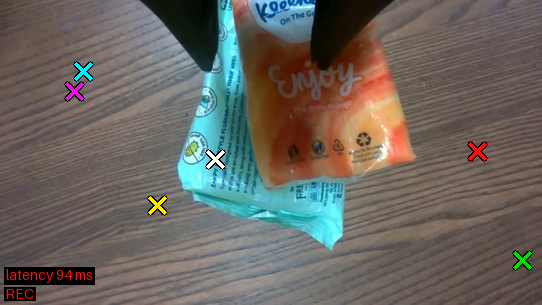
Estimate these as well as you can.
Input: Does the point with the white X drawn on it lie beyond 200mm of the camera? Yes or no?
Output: no
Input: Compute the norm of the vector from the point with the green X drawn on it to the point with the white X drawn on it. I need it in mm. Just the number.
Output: 254
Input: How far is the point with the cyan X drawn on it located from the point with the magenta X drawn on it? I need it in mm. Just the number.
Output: 18
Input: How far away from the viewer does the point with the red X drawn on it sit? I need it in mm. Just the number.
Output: 221
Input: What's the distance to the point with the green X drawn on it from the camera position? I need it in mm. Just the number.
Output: 211
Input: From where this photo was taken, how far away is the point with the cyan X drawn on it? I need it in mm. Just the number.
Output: 233
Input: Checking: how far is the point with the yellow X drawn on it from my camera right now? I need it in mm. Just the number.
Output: 218
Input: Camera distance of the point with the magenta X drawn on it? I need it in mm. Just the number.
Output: 231
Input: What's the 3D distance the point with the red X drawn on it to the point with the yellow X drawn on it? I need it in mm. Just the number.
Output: 262
